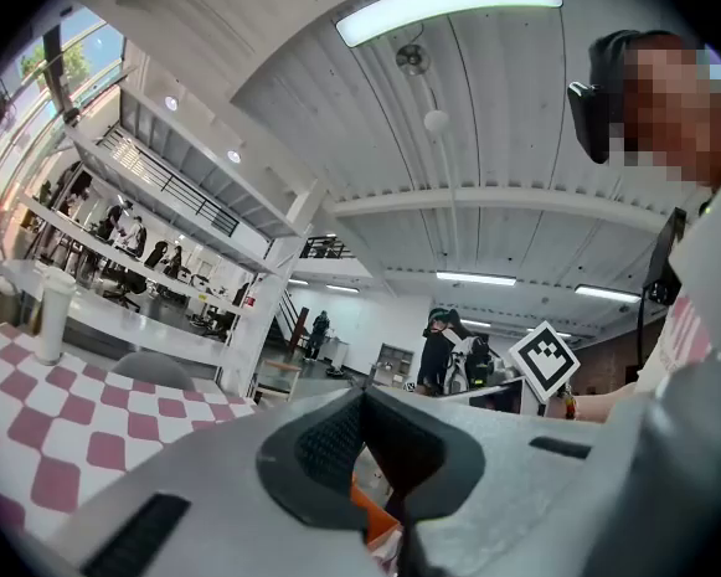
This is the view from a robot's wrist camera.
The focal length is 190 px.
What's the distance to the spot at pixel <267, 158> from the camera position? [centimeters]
179.8 centimeters
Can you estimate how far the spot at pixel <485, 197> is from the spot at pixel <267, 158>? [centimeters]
240.1 centimeters
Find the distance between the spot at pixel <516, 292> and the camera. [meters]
3.094 meters
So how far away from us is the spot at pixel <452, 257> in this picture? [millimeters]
3076 millimeters
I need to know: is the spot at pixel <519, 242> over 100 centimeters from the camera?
yes
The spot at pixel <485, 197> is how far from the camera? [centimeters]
159.4 centimeters
